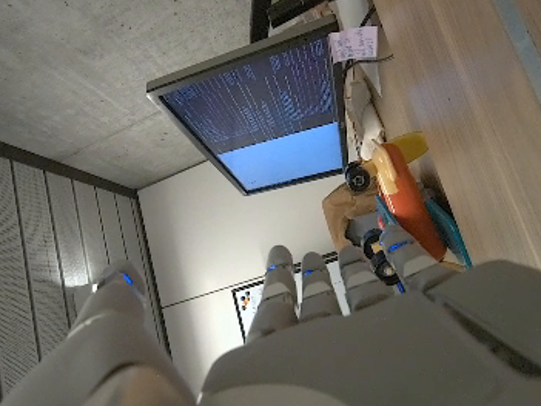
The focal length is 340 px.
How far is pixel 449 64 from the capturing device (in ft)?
1.24

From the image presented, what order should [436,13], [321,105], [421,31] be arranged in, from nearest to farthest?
[436,13] < [421,31] < [321,105]

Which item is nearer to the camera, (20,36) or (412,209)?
(412,209)

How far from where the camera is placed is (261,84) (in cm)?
70.1

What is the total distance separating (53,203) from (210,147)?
4.563 feet

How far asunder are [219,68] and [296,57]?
142 mm

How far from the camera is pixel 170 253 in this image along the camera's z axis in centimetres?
243.6

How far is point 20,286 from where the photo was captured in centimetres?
143.5

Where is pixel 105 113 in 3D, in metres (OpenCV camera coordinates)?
(-0.831, -0.408, 1.669)

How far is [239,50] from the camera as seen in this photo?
0.63 meters

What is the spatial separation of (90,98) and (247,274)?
4.372ft

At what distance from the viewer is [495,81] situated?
12.01 inches

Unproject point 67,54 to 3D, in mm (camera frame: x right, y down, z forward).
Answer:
(-798, -528, 1302)

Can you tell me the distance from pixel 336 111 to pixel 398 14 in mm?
366

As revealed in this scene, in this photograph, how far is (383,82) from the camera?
2.631ft

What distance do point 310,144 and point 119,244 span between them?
1715 mm

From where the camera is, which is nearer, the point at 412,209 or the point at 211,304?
the point at 412,209

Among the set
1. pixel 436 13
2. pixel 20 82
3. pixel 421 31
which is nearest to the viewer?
pixel 436 13

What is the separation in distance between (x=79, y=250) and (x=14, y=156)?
1.822 feet

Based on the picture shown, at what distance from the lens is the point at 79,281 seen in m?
1.77

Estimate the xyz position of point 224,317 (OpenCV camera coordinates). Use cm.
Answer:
(-31.7, 70.7, 222.3)

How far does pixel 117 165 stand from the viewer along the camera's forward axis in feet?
7.01

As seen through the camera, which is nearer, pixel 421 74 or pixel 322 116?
pixel 421 74
